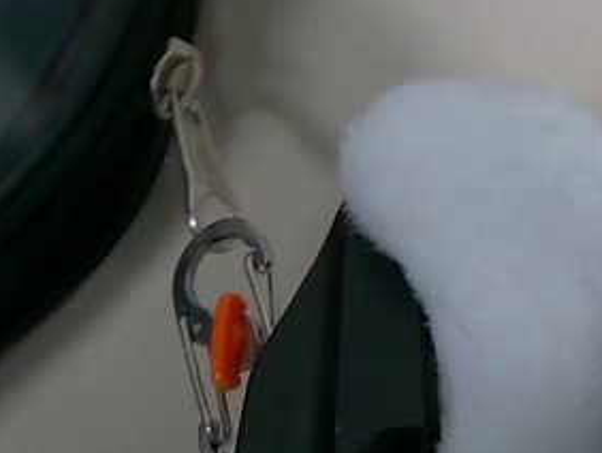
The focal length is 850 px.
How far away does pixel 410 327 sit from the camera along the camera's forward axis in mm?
67

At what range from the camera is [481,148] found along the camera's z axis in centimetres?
7.2

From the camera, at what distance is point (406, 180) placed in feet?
0.24

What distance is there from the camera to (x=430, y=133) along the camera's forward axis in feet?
0.24

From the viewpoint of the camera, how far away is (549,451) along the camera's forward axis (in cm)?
6.1

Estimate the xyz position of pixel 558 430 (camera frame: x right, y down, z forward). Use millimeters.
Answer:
(19, 15, 62)

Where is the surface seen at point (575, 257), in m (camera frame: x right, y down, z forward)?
(0.022, 0.003, 0.067)

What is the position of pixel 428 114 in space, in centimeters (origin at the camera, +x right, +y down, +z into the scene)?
(1.2, -1.0, 7.5)

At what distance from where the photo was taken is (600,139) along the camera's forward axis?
7.5 cm

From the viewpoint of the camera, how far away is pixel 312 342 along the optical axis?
0.07 m

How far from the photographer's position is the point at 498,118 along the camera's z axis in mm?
73

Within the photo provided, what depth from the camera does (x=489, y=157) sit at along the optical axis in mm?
71
